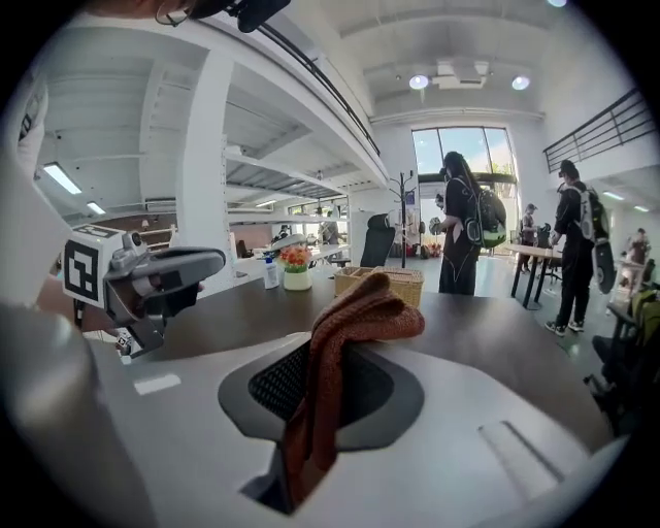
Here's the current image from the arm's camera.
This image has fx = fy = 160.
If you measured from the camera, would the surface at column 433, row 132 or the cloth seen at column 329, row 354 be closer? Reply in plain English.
Checking the surface at column 433, row 132 against the cloth seen at column 329, row 354, the one with less depth is the cloth seen at column 329, row 354.
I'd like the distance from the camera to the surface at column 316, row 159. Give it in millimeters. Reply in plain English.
Along the camera's viewing axis, the surface at column 316, row 159 is 3143 mm out.
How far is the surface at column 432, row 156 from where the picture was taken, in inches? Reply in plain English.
From the viewpoint of this photo, the surface at column 432, row 156 is 145.1 in away.
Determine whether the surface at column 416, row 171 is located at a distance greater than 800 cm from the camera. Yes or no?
No
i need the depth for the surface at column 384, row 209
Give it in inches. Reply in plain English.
Measured from the camera, the surface at column 384, row 209 is 184.3 in away.
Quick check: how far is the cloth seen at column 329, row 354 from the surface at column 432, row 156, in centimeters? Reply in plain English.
Measured point to point, the cloth seen at column 329, row 354 and the surface at column 432, row 156 are 572.8 cm apart.
